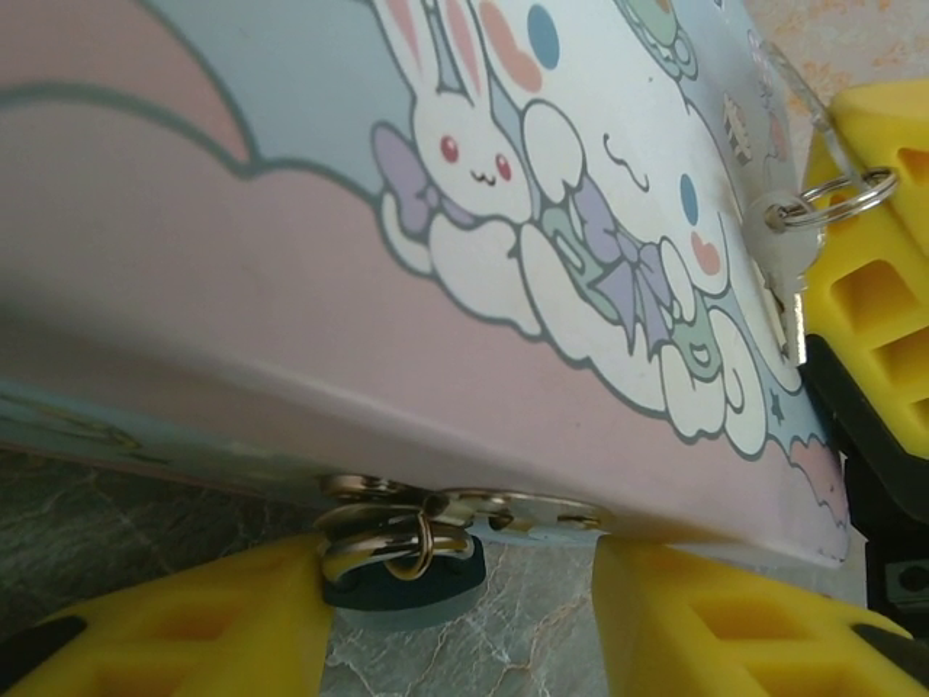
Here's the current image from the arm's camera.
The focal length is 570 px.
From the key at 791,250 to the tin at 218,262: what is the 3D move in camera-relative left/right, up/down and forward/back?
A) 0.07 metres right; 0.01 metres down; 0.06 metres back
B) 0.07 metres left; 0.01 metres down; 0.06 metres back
B)
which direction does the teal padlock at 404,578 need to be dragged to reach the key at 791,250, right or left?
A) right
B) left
A)
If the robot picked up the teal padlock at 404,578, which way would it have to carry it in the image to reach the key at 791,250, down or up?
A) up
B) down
A)
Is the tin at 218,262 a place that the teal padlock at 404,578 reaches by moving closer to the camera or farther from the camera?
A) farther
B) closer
B)
